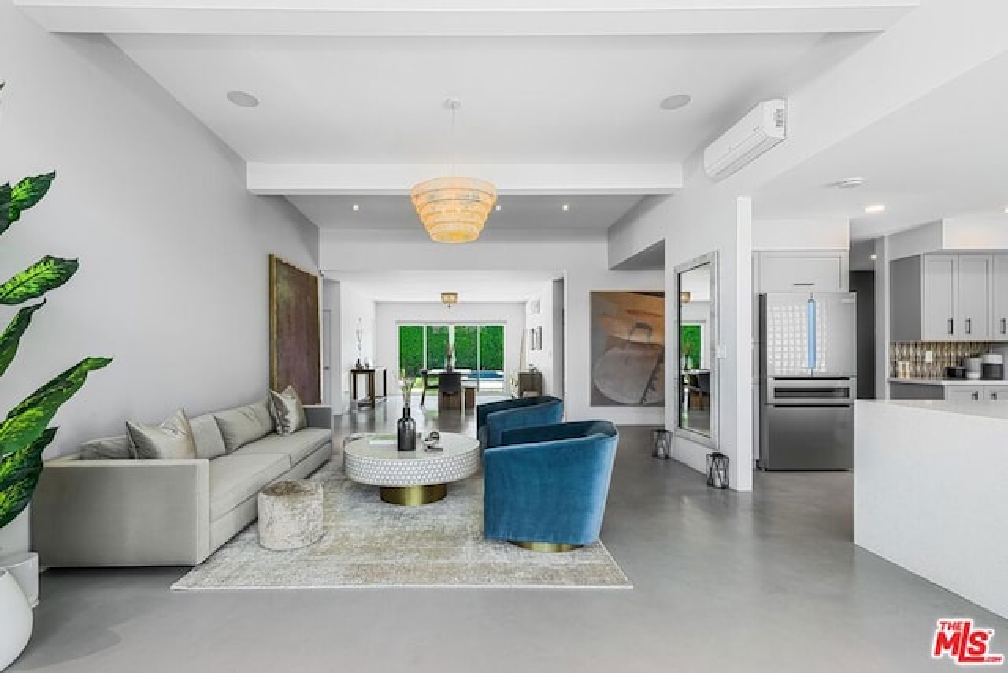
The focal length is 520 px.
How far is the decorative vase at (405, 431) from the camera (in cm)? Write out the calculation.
Opposite edges: (406, 405), (406, 452)
Actual size ≈ 38.3 cm
Size in the image = 452 - 405 = 47 px
Distance = focal length × actual size / size in the image = 520 × 38.3 / 47 = 423.7 cm
